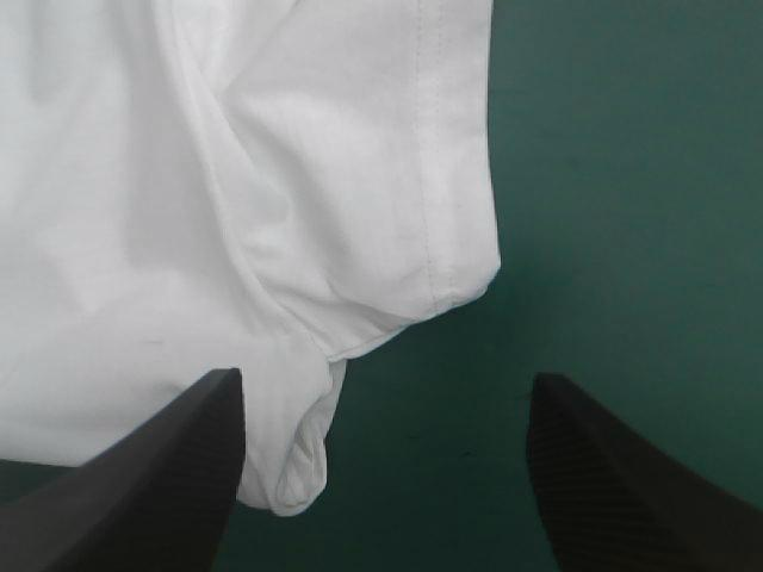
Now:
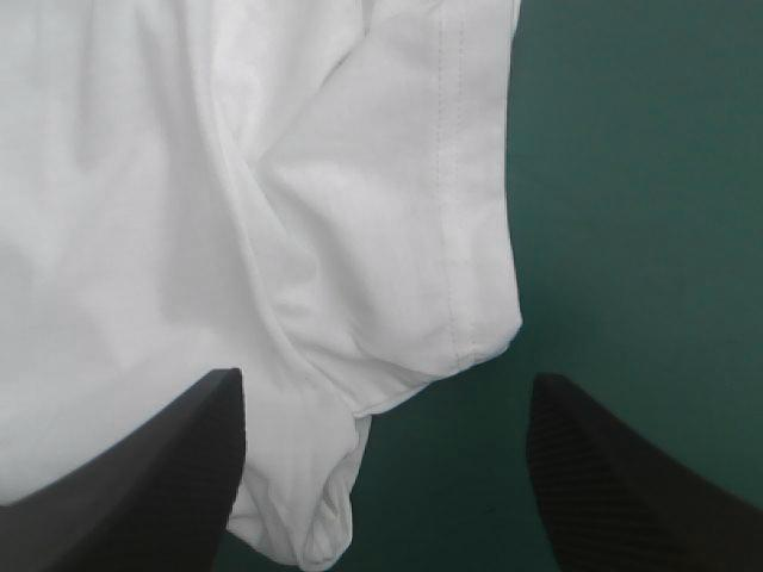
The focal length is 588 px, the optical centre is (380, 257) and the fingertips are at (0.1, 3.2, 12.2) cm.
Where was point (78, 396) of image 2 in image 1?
[41, 342]
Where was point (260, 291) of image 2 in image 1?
[229, 232]
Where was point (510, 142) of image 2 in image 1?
[492, 71]
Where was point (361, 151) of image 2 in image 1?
[335, 82]
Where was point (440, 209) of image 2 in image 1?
[419, 145]
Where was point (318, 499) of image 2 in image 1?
[291, 443]
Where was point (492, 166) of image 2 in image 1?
[473, 99]
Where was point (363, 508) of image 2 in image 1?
[338, 450]
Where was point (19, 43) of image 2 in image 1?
out of view
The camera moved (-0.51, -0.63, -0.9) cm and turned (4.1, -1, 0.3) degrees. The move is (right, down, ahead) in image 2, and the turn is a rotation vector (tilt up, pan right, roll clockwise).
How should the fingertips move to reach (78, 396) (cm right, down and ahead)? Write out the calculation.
Same point in image 1: (41, 342)
Lens distortion: small
With the camera's turn undone = (41, 342) rotated by (-4.1, 1, -0.3) degrees = (51, 386)
Shift in x = 51 - 78 = -27 px
Pixels from centre = 51 - 380 = -329 px
Depth = (focal length * move right - pixels from centre * move ahead) / shift = (588 * (-0.51) - (-329) * (-0.9)) / (-27) = (-299.88 - 296.1) / (-27) = -595.98 / (-27) = 22.1 cm
Right of the camera ≈ -11.2 cm
Down from the camera ≈ 5.1 cm
Offset = (right, down, depth) - fingertips = (-11.2, 5.1, 22.1) - (0.1, 3.2, 12.2) = (-11.3, 1.9, 9.9) cm
Between the fingers? no
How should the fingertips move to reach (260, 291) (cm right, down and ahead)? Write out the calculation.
Same point in image 1: (229, 232)
Lens distortion: small
With the camera's turn undone = (229, 232) rotated by (-4.1, 1, -0.3) degrees = (240, 275)
Shift in x = 240 - 260 = -20 px
Pixels from centre = 240 - 380 = -140 px
Depth = (focal length * move right - pixels from centre * move ahead) / shift = (588 * (-0.51) - (-140) * (-0.9)) / (-20) = (-299.88 - 126) / (-20) = -425.88 / (-20) = 21.3 cm
Right of the camera = (x - centre x) * depth / focal length = (260 - 380) * 21.3 / 588 = -4.3 cm
Down from the camera = (y - centre y) * depth / focal length = (291 - 257) * 21.3 / 588 = 1.2 cm
Offset = (right, down, depth) - fingertips = (-4.3, 1.2, 21.3) - (0.1, 3.2, 12.2) = (-4.4, -2.0, 9.1) cm
Between the fingers? no
